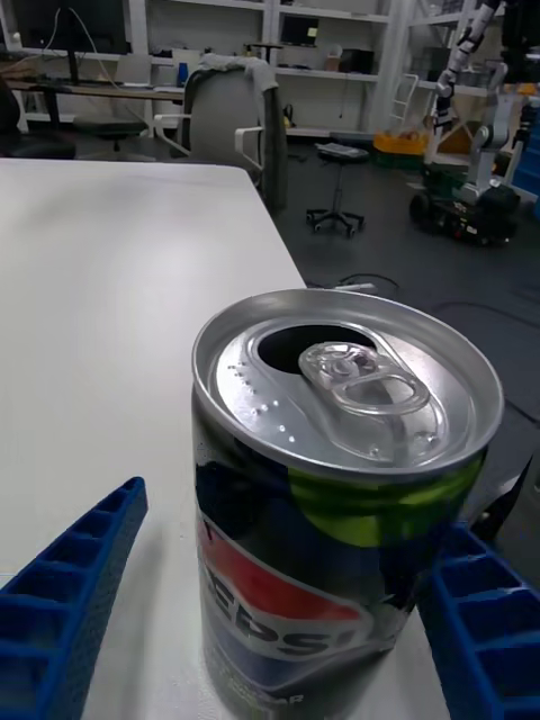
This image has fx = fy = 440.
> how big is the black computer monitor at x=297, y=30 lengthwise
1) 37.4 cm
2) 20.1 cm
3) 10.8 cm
1
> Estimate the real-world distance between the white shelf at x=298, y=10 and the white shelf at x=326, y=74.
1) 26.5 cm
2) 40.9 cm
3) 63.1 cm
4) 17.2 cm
3
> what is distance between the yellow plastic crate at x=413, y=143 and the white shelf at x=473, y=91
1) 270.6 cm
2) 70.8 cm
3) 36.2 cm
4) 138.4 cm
4
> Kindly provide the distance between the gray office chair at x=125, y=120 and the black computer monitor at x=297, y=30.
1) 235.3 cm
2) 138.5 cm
1
